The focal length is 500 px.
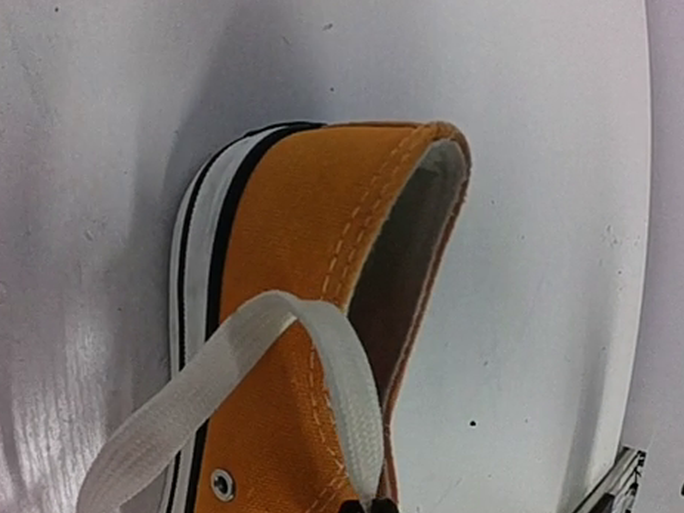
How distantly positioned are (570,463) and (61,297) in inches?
17.54

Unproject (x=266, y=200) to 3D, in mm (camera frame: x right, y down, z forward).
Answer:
(-18, -13, 116)

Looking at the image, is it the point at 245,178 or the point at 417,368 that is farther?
the point at 417,368

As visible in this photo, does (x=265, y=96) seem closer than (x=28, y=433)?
No

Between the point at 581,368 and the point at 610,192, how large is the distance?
0.517 feet

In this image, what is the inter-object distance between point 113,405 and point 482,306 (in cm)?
19.4

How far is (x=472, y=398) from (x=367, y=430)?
198 mm

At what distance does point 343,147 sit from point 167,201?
0.059 metres

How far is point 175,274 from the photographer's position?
0.138 meters

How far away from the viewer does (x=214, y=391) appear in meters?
0.108

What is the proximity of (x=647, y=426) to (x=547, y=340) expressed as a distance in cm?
35.5

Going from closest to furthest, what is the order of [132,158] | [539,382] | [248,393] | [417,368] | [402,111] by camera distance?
[248,393], [132,158], [402,111], [417,368], [539,382]

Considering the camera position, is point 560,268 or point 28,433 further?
point 560,268

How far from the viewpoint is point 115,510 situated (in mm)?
132

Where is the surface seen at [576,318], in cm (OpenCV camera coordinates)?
(18.6, 4.9, 36.8)

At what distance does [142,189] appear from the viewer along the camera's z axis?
5.37 inches

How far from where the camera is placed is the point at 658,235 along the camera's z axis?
521 millimetres

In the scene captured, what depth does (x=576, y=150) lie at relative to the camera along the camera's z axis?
33.9 cm

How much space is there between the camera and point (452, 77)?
0.229m

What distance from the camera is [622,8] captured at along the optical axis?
42.0cm

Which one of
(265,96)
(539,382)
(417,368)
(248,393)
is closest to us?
(248,393)

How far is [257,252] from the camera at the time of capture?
0.377 ft

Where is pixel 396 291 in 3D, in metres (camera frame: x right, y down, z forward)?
(0.015, 0.010, 0.135)
